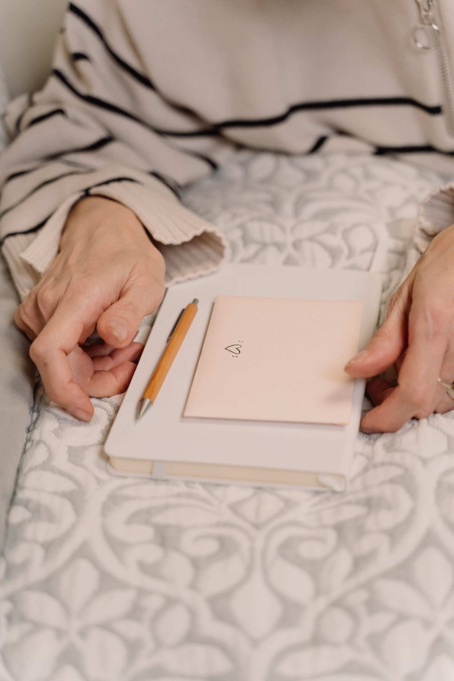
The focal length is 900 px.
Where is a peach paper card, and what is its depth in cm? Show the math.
Pixel: (277, 361)
Edges: (194, 376), (356, 346)
Size in pixels = √((356 - 194)² + (376 - 346)²) = 165 px
Physical size ≈ 11.4 cm
Distance from the camera = focal length × physical size / size in pixels = 900 × 11.4 / 165 = 62.2 cm
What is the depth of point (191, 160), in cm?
86.3
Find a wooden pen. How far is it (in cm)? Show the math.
Pixel: (167, 358)
Edges: (138, 418), (195, 298)
Size in pixels = √((195 - 138)² + (418 - 298)²) = 133 px
Physical size ≈ 9.4 cm
Distance from the camera = focal length × physical size / size in pixels = 900 × 9.4 / 133 = 63.6 cm
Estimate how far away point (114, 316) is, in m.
0.626
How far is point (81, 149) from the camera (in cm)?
82.6
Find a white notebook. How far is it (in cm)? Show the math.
Pixel: (262, 426)
Edges: (121, 472), (379, 285)
Size in pixels = √((379 - 121)² + (472 - 285)²) = 319 px
Physical size ≈ 21.2 cm
Distance from the camera = focal length × physical size / size in pixels = 900 × 21.2 / 319 = 59.8 cm
